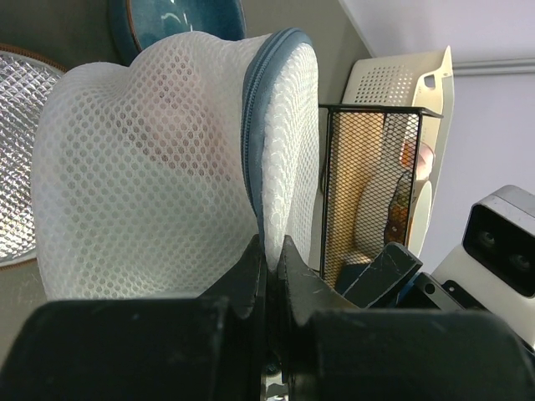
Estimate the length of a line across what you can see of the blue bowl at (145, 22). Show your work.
Actual size ~ 13.3 cm
Opposite edges: (112, 32), (244, 32)
Size in pixels = 244 - 112 = 132 px
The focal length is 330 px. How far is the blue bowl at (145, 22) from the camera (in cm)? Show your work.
Depth = focal length * actual size / size in pixels = 330 * 13.3 / 132 = 33.2 cm
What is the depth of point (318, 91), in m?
0.639
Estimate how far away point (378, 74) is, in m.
0.693
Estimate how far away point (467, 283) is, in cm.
18.4
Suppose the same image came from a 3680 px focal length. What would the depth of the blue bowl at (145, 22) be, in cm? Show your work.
Depth = focal length * actual size / size in pixels = 3680 * 13.3 / 132 = 370.8 cm
